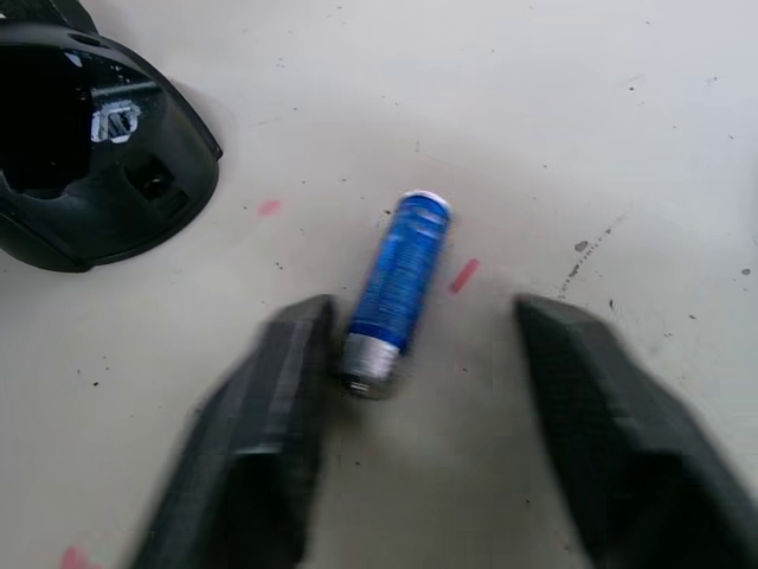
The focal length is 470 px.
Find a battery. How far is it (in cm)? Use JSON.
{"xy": [397, 286], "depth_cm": 9.9}
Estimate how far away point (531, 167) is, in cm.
12.8
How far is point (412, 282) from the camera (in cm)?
10.0
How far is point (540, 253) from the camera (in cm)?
11.1
